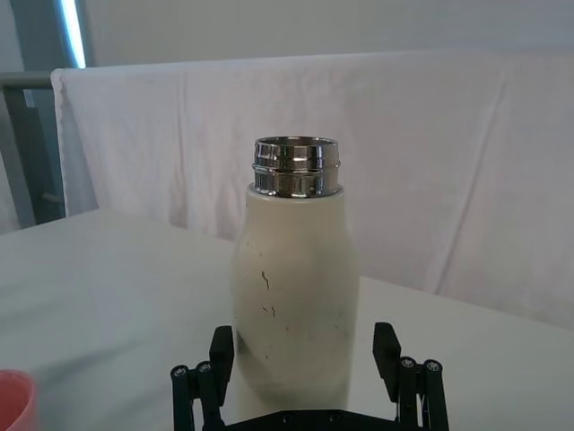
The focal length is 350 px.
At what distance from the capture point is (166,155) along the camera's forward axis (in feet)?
2.449

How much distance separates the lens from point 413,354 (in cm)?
36.1

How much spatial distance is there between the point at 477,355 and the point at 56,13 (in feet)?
4.700

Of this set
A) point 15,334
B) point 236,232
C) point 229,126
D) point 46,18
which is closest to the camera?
point 15,334

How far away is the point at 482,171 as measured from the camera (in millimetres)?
448

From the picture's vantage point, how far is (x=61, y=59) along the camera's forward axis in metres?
1.161

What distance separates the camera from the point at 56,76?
84.7 centimetres

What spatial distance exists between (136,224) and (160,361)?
43.3 cm

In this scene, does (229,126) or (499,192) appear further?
(229,126)

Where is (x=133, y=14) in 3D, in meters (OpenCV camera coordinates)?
(-0.461, -0.606, 1.027)

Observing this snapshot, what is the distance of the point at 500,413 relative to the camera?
29.2 centimetres

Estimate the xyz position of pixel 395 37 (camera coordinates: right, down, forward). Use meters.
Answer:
(0.207, -0.363, 0.691)

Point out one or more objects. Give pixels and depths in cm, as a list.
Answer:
- thermos (295,283): 15.1 cm

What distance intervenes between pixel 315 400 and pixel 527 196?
399mm

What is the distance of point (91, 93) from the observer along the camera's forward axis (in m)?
0.813

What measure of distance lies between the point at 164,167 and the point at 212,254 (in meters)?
0.282

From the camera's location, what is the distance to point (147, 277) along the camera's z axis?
508 mm
